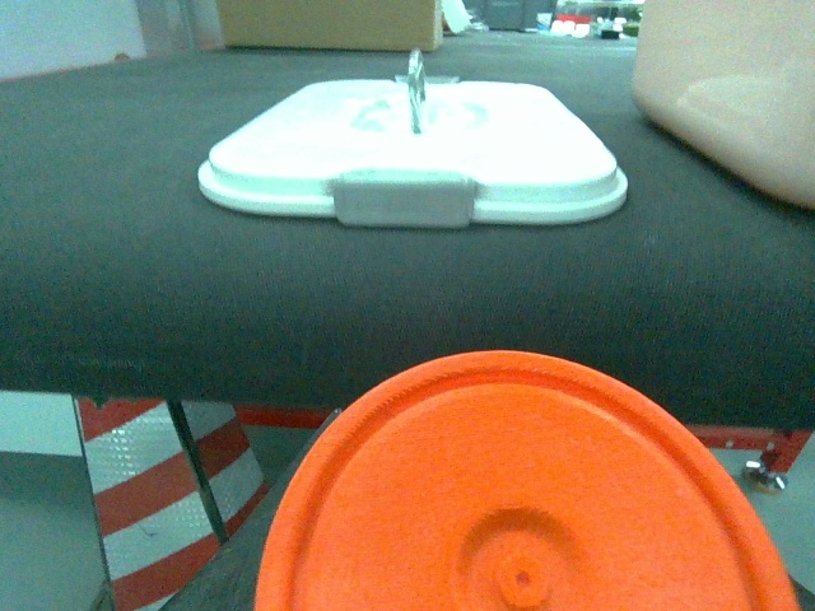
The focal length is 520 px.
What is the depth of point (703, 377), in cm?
21.7
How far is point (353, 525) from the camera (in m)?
0.062
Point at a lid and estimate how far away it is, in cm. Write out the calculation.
Position in the image: (490, 480)
Endpoints: (292, 481), (732, 481)
Apparent size = 732 - 292 = 440 px
Physical size ≈ 5.4 cm
Depth = focal length * physical size / apparent size = 520 * 5.4 / 440 = 6.4 cm
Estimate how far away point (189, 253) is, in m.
0.229
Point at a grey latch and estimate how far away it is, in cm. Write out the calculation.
Position in the image: (372, 197)
Endpoints: (334, 196), (474, 199)
Apparent size = sqrt((474 - 334)^2 + (199 - 196)^2) = 140 px
Physical size ≈ 6.6 cm
Depth = focal length * physical size / apparent size = 520 * 6.6 / 140 = 24.5 cm
